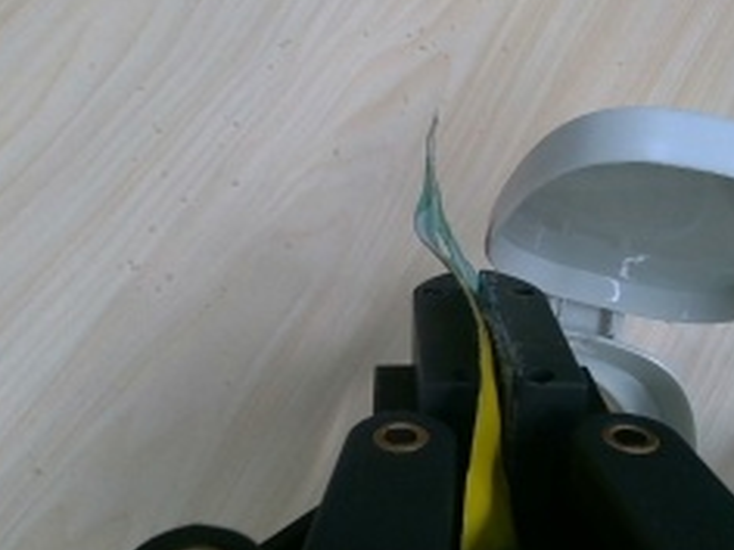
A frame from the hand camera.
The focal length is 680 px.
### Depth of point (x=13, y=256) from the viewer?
10.9 inches

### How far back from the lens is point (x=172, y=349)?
10.8 inches

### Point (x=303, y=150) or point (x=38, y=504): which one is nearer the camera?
point (x=38, y=504)

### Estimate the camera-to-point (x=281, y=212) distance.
11.5 inches

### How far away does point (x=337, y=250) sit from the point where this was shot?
11.4 inches

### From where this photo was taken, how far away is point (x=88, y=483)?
10.2 inches

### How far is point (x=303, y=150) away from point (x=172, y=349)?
4.0 inches

